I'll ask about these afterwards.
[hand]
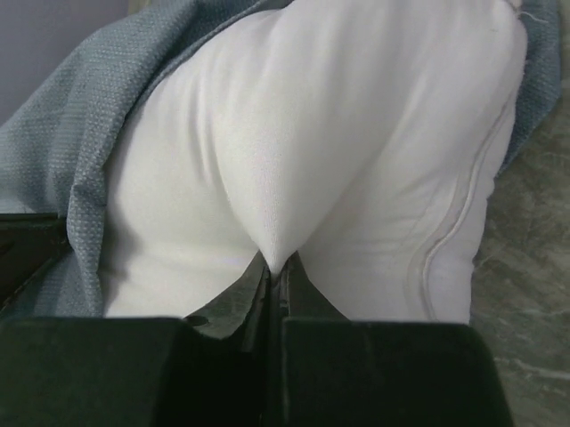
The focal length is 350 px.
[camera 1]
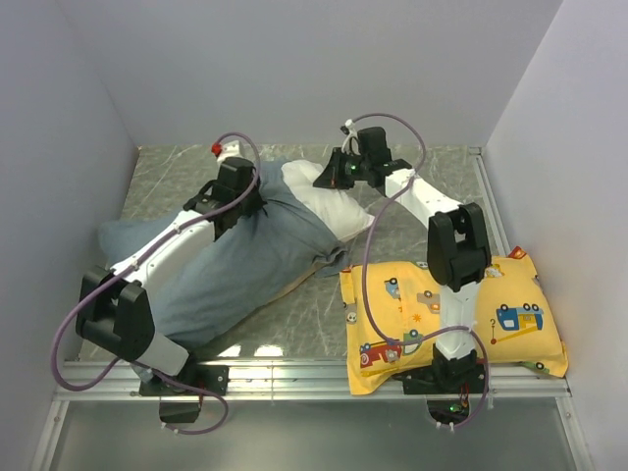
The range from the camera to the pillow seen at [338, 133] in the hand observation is 6 in.
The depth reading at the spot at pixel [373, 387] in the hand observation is 1 in.
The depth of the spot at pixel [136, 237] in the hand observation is 7 in.
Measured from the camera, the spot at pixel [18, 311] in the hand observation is 9 in away.
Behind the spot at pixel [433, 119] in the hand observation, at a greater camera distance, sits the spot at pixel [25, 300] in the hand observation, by 3 in.
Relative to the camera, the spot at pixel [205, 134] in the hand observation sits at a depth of 6 in.
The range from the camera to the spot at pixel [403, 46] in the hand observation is 6 in.
